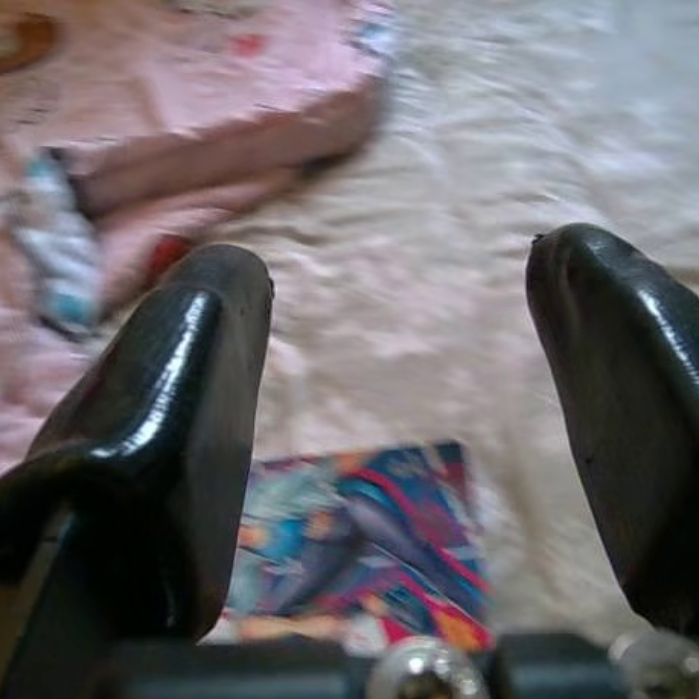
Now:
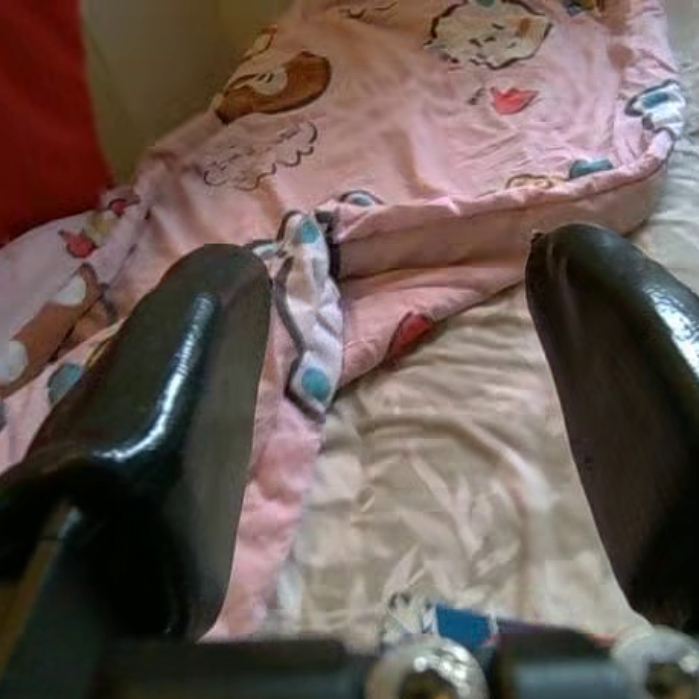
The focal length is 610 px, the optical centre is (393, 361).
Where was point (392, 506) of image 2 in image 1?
hidden
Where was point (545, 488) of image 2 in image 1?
[298, 357]
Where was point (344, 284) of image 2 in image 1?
[96, 218]
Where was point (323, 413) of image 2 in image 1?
[86, 335]
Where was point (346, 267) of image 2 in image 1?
[93, 202]
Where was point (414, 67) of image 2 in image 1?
[149, 21]
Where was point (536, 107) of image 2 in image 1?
[273, 49]
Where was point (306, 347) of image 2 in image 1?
[55, 275]
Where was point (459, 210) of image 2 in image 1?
[197, 136]
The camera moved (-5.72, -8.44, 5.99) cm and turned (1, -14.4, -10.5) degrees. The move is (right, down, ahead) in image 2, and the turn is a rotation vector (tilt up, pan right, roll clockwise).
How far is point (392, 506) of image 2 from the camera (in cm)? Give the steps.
Same point in image 1: hidden, so can't triangulate
Depth by eye ≈ 42.7 cm
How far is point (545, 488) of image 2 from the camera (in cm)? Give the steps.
Same point in image 1: (298, 357)
Lens distortion: small
Corrected for the turn = (298, 357) rotated by (-1, 14.4, 10.5) degrees = (453, 365)
Disparity in y = 365 - 488 = -123 px
Pixels from centre = 365 - 361 = 4 px
Depth = (focal length × move down - pixels from centre × move ahead) / disparity = (610 × (-8.44) - 4 × 5.99) / (-123) = (-5148.4 - 23.96) / (-123) = -5172.36 / (-123) = 42.1 cm
